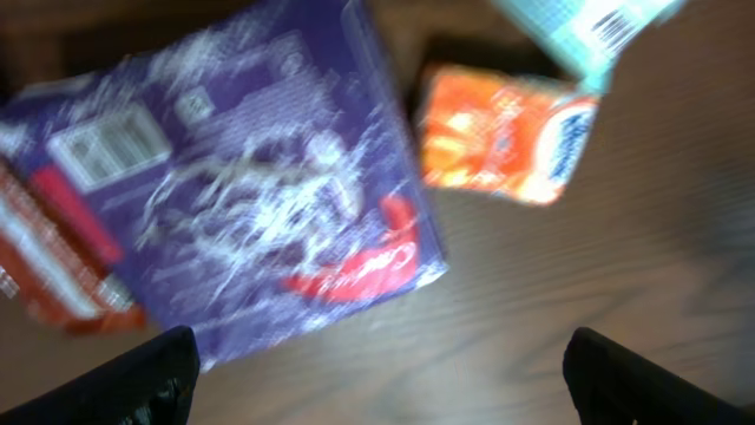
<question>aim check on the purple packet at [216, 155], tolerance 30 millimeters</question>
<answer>no</answer>
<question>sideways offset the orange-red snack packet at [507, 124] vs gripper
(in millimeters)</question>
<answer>right: 56</answer>
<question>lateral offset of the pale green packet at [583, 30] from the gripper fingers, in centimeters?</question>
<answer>right: 8.5</answer>
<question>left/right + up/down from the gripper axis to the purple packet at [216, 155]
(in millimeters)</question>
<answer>left: 54 and up: 33</answer>
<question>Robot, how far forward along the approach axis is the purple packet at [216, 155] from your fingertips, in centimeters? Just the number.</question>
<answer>5.3</answer>
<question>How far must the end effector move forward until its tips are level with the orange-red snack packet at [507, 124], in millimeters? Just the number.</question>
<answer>94</answer>
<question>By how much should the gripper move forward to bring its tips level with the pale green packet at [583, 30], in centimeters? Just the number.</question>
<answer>10.5</answer>
